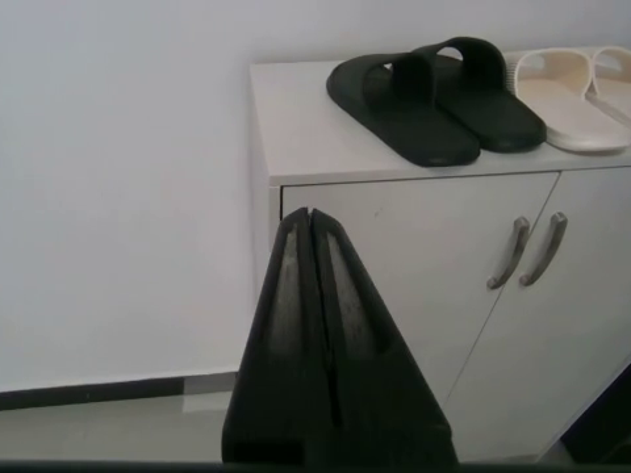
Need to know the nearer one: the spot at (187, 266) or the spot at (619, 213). The spot at (619, 213)
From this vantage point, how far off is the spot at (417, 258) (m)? About 0.319 metres
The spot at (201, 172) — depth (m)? About 0.477 metres
